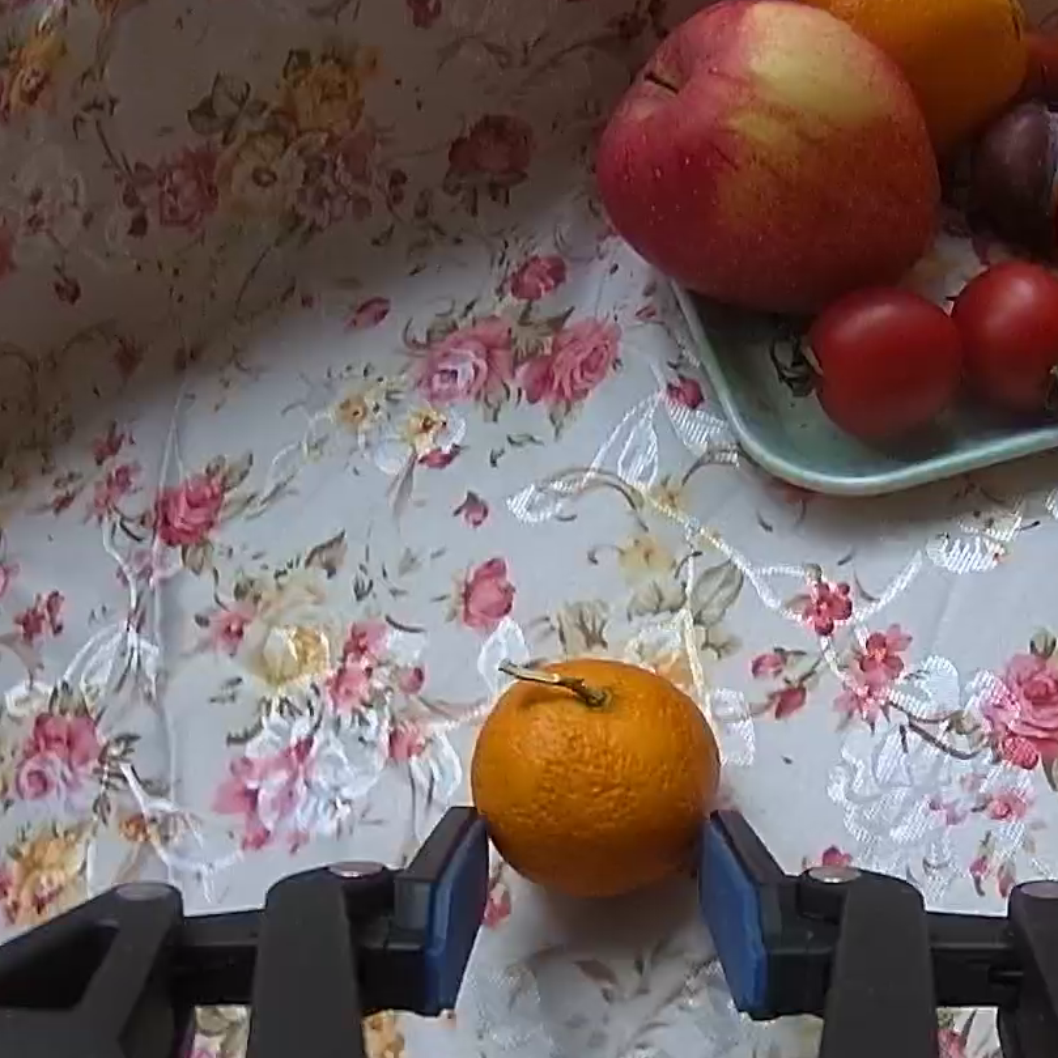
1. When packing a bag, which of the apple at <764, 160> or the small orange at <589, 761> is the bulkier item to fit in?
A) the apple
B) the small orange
A
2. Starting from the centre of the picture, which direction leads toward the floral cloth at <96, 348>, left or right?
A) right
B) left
B
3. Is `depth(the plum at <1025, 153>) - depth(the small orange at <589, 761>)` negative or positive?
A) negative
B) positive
B
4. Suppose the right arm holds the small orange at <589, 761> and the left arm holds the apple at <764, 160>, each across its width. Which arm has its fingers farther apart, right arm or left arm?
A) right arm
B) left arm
B
